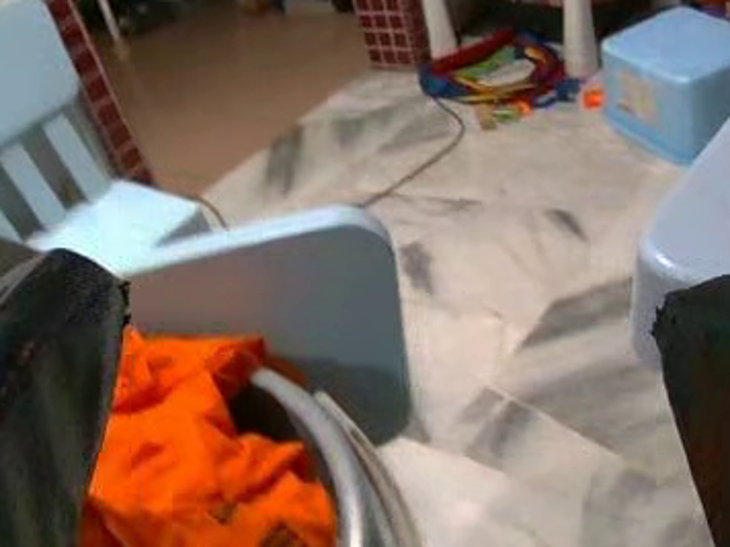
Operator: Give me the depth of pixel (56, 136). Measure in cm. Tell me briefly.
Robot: Pixel (56, 136) has a depth from the camera of 139.9 centimetres.
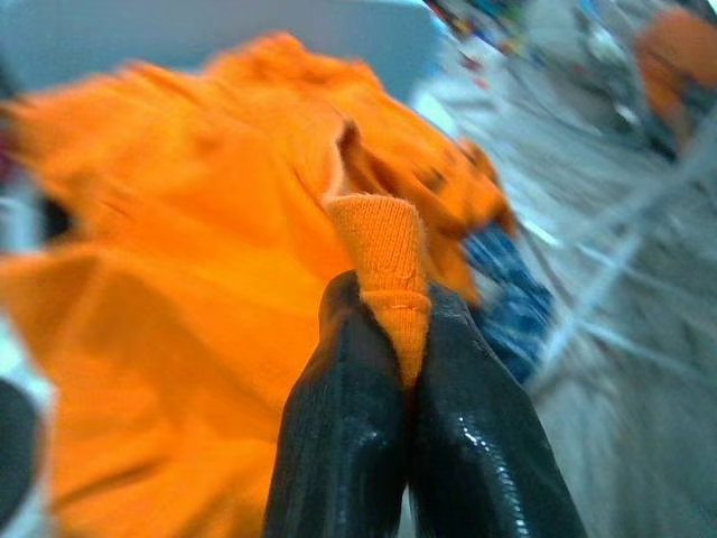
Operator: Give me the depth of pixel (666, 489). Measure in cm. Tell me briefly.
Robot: Pixel (666, 489) has a depth from the camera of 86.4 centimetres.
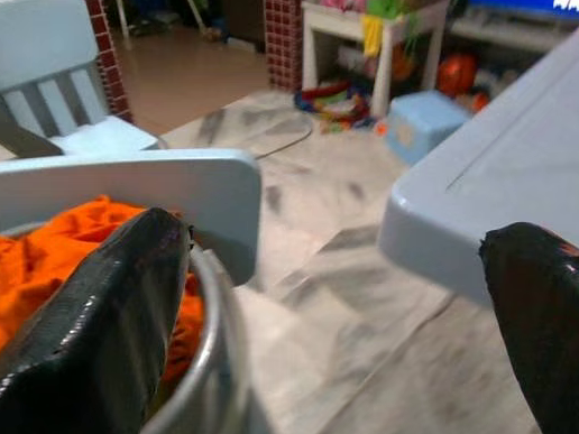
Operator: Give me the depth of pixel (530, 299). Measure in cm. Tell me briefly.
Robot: Pixel (530, 299) has a depth from the camera of 8.1 centimetres.
